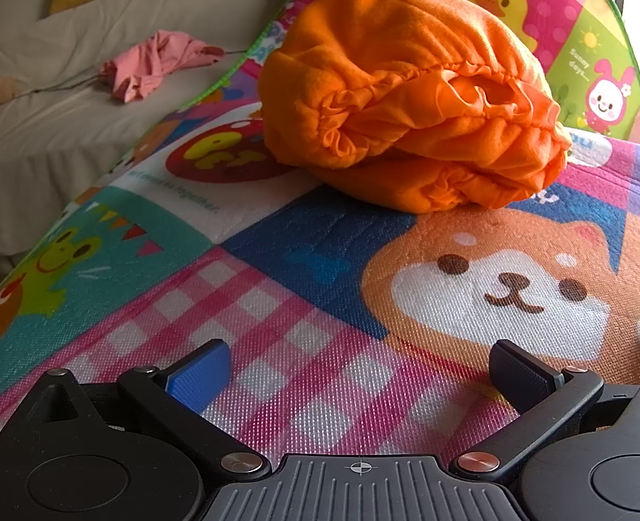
If I'm looking through this camera, how far away is the spot at (369, 187) (meters)? 0.221m.
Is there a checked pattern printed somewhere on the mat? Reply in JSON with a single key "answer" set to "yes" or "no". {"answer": "yes"}
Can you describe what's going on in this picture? A bunched-up piece of bright orange fabric rests on a colorful mat printed with cartoon animals and a pink checked pattern. The black jaws of a gripper reach in from the bottom edge. Behind the mat, a crumpled pink cloth lies on a pale, fabric-covered surface.
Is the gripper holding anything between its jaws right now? No, the space between its jaws is empty.
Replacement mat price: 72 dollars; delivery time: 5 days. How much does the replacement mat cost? The replacement mat costs 72 dollars.
